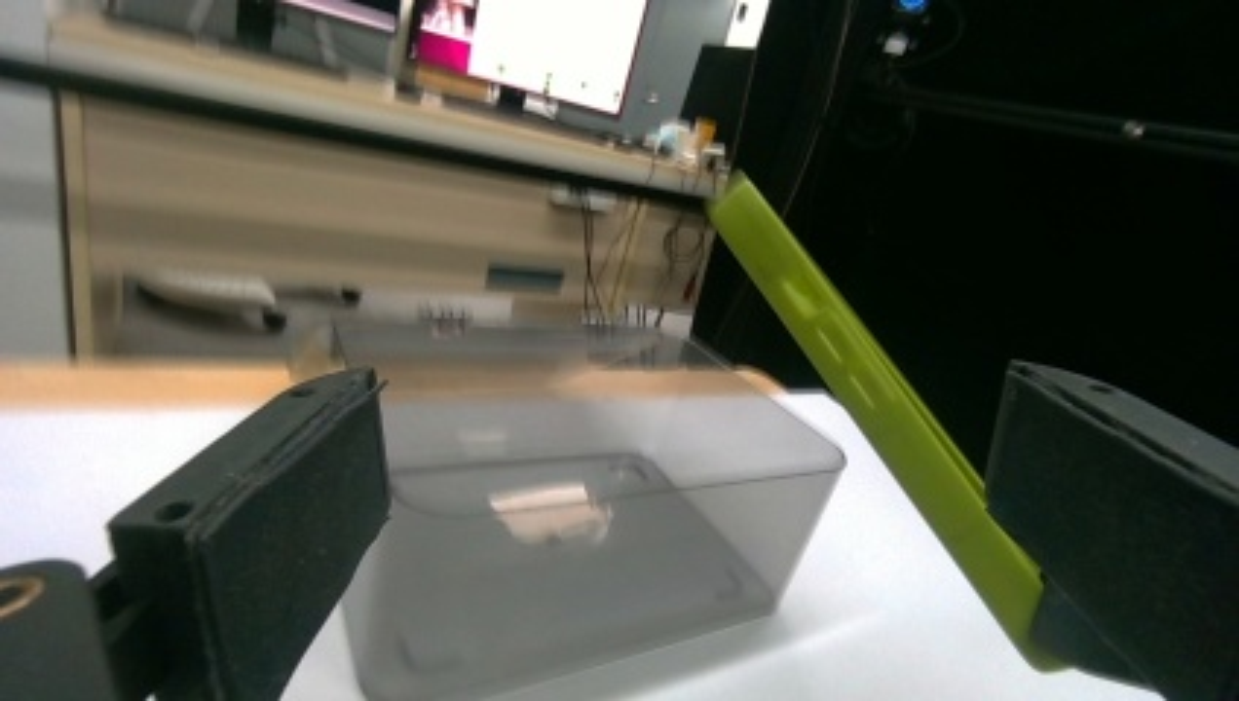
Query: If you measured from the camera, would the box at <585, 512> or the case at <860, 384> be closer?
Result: The case.
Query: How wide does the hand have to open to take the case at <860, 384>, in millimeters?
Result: 14 millimeters.
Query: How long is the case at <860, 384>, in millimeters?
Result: 126 millimeters.
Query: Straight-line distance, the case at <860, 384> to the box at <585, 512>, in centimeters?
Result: 12.2 centimeters.
